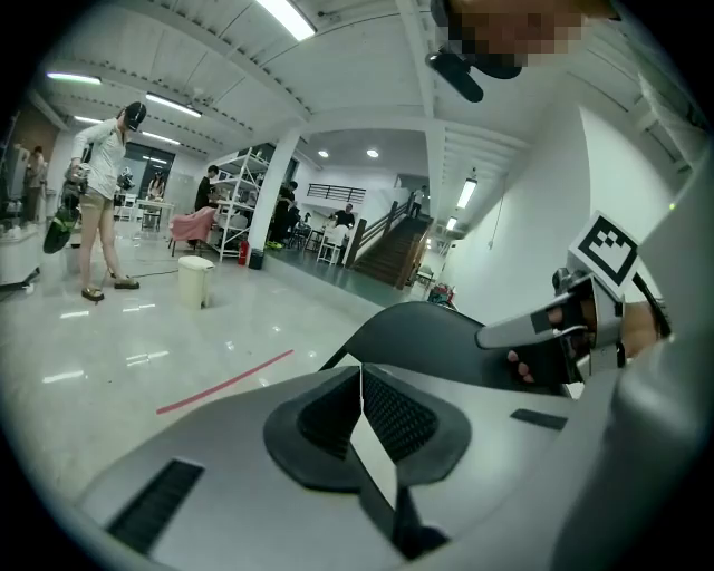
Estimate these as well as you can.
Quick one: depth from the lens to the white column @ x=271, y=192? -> 2.62 m.
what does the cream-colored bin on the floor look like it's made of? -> it looks like it's made of plastic.
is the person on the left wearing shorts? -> yes, light brown ones
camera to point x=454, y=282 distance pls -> 4.18 m.
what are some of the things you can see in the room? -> people, a staircase, metal shelves, a bin, ceiling lights
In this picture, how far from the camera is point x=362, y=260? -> 4.53 m.
